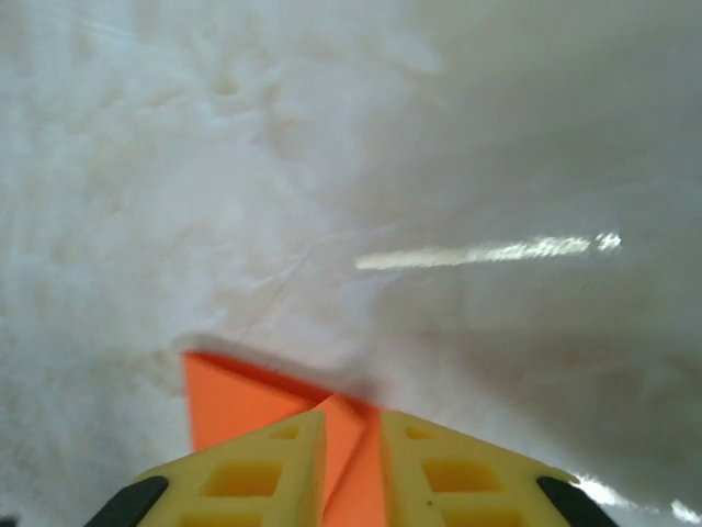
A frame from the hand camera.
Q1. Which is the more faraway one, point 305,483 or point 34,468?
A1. Point 34,468.

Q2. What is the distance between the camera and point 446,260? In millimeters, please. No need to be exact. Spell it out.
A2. One hundred eight millimetres.

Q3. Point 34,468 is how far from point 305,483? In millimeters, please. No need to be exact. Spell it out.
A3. Three hundred forty-one millimetres.

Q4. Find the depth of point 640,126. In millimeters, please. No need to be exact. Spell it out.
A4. Eighty-two millimetres.

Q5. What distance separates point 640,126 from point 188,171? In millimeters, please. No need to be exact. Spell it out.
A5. One hundred forty-one millimetres.

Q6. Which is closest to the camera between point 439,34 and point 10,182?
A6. Point 439,34.

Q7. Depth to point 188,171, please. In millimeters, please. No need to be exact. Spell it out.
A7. One hundred sixty millimetres.

